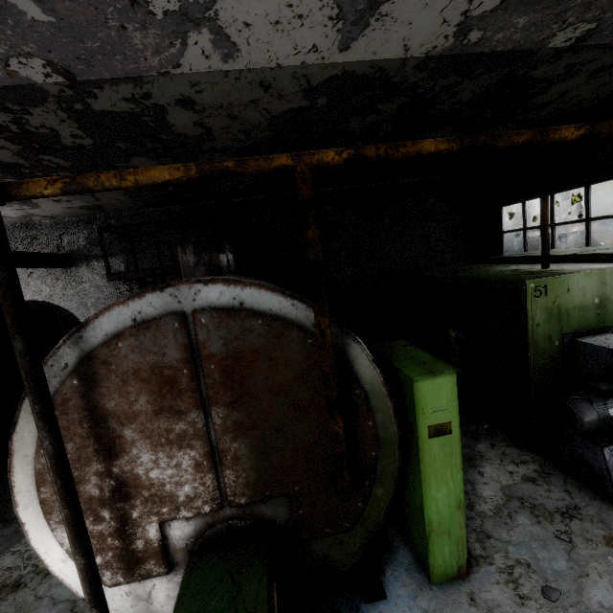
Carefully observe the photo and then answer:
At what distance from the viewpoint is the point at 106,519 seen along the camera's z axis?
282cm

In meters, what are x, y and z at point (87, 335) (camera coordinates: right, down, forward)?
(-1.88, 0.25, 2.64)

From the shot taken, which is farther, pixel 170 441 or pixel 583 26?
pixel 583 26

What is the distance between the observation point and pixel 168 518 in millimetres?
2896

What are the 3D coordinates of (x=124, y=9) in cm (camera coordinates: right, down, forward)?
(-211, -345, 355)

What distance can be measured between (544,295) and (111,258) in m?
15.0

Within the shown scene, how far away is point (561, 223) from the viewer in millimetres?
11312

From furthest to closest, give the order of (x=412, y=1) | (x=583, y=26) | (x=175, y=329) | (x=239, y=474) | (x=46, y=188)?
(x=583, y=26), (x=412, y=1), (x=239, y=474), (x=175, y=329), (x=46, y=188)

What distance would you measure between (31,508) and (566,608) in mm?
5238

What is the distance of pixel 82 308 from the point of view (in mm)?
13445

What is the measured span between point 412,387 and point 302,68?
5297 mm

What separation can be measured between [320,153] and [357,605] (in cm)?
455

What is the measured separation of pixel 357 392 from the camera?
9.74 ft

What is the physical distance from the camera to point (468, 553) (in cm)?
374

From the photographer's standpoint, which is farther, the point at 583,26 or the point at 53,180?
the point at 583,26

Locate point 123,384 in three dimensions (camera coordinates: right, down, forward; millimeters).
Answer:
(-1607, 684, 2686)

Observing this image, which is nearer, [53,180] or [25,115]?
[53,180]

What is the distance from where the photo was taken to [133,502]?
2.83 m

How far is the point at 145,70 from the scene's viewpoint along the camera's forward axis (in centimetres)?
462

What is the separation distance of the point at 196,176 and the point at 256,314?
119cm

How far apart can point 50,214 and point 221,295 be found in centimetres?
1351

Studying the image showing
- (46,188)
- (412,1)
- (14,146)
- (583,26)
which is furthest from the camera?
(14,146)

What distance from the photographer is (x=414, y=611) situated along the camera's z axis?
3.22 metres
